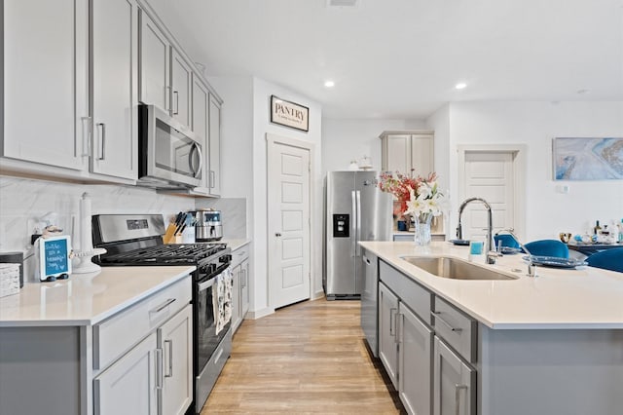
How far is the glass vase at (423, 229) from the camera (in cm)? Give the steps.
Edges: (423, 213), (423, 245)
Real size: about 27.0 cm
Size in the image = 245 - 213 = 32 px
Focal length: about 340 px
Distance = focal length * real size / size in the image = 340 * 27.0 / 32 = 286.9 cm
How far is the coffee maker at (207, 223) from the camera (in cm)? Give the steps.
Edges: (208, 209), (208, 241)
Real size: about 33.1 cm
Size in the image = 241 - 209 = 32 px
Distance = focal length * real size / size in the image = 340 * 33.1 / 32 = 351.7 cm
